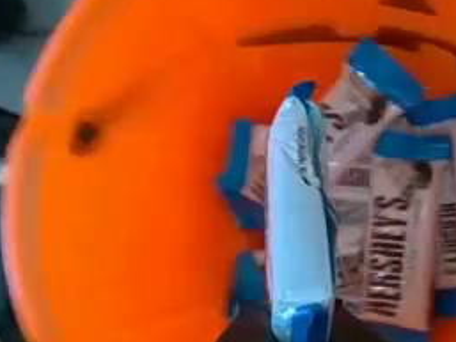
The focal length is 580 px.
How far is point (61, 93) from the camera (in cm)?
18.5
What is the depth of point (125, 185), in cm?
22.0
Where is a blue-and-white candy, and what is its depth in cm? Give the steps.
Pixel: (298, 241)
Edge pixels: (268, 287), (334, 287)
Apparent size = 334 - 268 = 66 px
Physical size ~ 1.1 cm
Distance = focal length * physical size / apparent size = 580 * 1.1 / 66 = 9.7 cm
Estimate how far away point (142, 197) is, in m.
0.23
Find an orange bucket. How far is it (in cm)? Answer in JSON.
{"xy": [132, 257], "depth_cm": 22.1}
